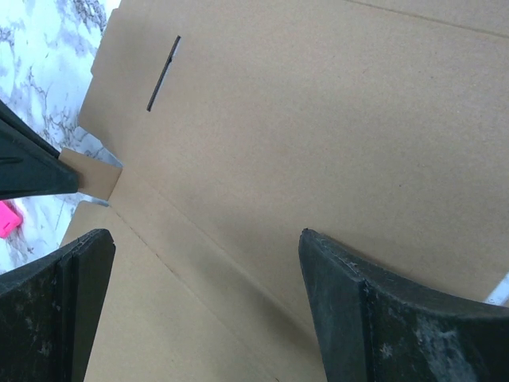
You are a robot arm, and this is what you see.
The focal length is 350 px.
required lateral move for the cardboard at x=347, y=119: right
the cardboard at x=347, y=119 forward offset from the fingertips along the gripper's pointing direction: 3.6 cm
